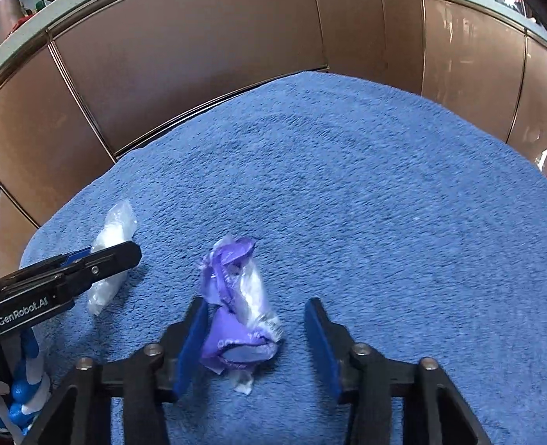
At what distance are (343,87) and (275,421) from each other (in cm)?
39.3

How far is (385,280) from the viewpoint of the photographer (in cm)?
12.8

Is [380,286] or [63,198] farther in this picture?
[63,198]

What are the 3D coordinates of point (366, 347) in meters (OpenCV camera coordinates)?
(0.035, 0.045, 0.075)

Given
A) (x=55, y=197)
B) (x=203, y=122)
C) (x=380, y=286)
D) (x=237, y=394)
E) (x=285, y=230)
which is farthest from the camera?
(x=55, y=197)

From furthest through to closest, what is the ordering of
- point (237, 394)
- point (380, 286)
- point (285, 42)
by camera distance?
point (285, 42), point (380, 286), point (237, 394)

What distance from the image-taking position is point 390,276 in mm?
129

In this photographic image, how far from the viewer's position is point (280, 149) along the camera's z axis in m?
0.226

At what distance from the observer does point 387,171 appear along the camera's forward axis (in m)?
0.186

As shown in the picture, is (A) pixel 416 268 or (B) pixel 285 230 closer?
(A) pixel 416 268

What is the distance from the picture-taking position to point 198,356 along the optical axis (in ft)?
0.290

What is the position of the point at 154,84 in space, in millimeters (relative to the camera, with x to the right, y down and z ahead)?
(-221, -272, 368)

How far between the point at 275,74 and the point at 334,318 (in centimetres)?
54.9

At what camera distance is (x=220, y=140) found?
262 millimetres

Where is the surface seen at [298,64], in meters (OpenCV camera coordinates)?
(0.067, -0.393, 0.503)

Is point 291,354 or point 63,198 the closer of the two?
point 291,354

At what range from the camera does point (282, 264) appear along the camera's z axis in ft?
0.482

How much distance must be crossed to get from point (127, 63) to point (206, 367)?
481mm

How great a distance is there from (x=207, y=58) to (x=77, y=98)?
0.264m

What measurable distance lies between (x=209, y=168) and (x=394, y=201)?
169 mm

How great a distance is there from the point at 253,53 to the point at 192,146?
33.0 centimetres

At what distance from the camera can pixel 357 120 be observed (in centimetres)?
24.4

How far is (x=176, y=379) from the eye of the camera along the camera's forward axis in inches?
2.39
